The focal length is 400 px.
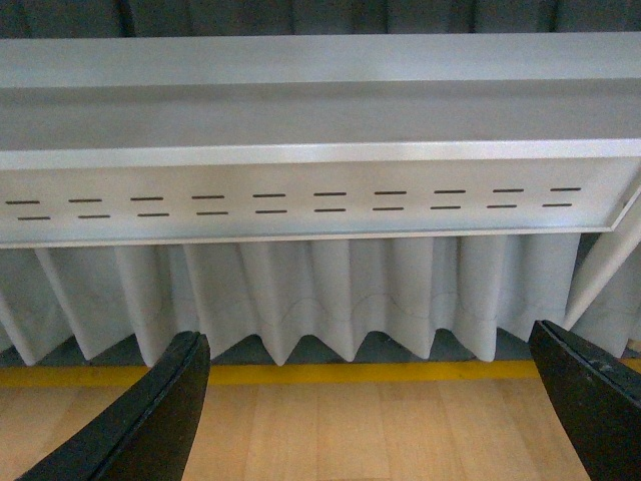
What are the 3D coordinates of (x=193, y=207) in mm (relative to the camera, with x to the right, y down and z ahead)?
(-178, -52, 559)

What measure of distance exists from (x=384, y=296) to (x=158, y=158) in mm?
441

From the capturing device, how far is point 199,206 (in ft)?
1.832

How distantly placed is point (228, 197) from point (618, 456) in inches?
20.45

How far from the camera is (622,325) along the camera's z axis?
65.7 cm

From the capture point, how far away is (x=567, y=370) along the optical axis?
85mm

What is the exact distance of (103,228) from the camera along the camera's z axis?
1.989ft

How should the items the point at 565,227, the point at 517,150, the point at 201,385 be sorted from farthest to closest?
the point at 565,227, the point at 517,150, the point at 201,385

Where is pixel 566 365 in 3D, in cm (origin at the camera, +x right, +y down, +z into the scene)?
(5.3, 2.6, 8.5)

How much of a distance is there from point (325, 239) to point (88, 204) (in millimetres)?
348

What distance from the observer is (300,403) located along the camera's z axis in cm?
76.8

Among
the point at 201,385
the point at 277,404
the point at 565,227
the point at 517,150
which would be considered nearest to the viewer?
the point at 201,385

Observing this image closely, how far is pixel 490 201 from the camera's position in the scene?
1.954 ft

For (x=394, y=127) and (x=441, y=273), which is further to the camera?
(x=441, y=273)

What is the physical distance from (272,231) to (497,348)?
506mm

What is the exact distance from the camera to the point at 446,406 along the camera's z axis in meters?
0.754

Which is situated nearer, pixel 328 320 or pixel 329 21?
pixel 329 21

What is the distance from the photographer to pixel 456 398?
77.0 cm

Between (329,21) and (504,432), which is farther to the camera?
(504,432)

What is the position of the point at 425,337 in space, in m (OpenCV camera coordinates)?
(0.177, 0.156, 0.678)

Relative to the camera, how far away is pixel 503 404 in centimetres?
75.4

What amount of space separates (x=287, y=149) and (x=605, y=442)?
416 millimetres

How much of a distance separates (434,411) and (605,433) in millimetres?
741
